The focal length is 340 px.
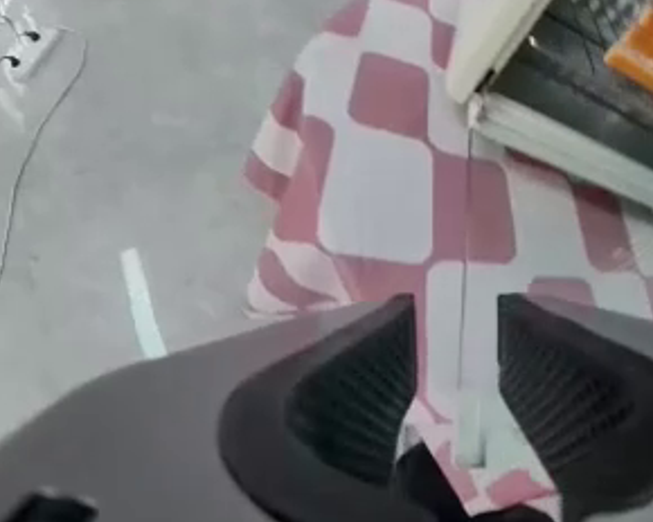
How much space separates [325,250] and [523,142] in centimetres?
17.3

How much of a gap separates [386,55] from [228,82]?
946 millimetres

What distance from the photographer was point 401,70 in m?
0.246

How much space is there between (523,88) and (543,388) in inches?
9.27

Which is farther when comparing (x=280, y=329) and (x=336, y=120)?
(x=336, y=120)

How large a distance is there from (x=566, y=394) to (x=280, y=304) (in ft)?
0.916

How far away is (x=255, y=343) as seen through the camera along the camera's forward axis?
9.5 cm

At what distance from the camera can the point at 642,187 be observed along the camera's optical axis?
8.96 inches

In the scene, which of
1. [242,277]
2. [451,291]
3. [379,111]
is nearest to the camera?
[451,291]

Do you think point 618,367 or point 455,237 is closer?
point 618,367

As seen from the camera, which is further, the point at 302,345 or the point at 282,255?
the point at 282,255

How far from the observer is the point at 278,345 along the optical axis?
0.305 ft

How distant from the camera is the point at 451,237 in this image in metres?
0.212

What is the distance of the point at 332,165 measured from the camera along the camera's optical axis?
0.698ft

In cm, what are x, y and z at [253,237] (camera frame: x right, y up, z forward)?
(-18.1, 5.4, 89.9)

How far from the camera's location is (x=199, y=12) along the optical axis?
43.35 inches

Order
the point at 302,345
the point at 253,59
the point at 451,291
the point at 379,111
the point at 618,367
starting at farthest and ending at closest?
1. the point at 253,59
2. the point at 379,111
3. the point at 451,291
4. the point at 302,345
5. the point at 618,367

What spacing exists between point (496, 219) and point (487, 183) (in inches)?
1.17

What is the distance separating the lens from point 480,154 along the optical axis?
23.5cm

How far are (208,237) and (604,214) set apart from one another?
2.746ft

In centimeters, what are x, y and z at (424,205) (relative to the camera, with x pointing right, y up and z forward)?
(6.2, 3.4, 21.5)

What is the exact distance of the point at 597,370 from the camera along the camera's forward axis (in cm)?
6.4

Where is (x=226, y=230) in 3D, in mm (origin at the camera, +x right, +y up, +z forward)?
(-249, 67, 896)
